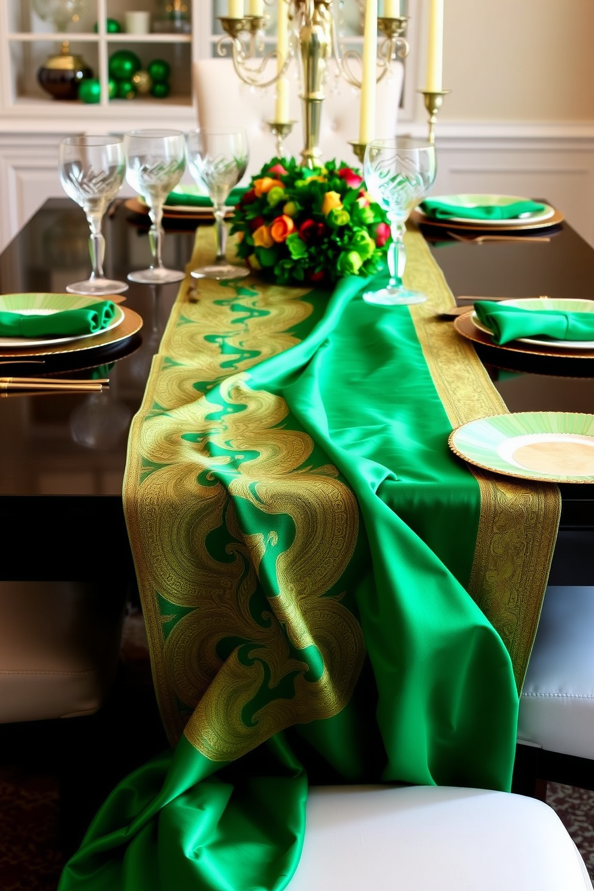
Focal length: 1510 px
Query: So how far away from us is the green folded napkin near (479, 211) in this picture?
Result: From where the picture was taken, the green folded napkin near (479, 211) is about 2.726 meters away.
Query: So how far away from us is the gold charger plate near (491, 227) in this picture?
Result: From where the picture was taken, the gold charger plate near (491, 227) is about 2.676 meters away.
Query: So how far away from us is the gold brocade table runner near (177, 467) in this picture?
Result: From where the picture was taken, the gold brocade table runner near (177, 467) is about 1.731 meters away.
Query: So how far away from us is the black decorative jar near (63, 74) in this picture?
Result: From where the picture was taken, the black decorative jar near (63, 74) is about 4.071 meters away.
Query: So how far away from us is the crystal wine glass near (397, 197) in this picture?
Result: From where the picture was taken, the crystal wine glass near (397, 197) is about 2.140 meters away.
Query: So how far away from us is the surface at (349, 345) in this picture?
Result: From where the picture was taken, the surface at (349, 345) is about 2.083 meters away.
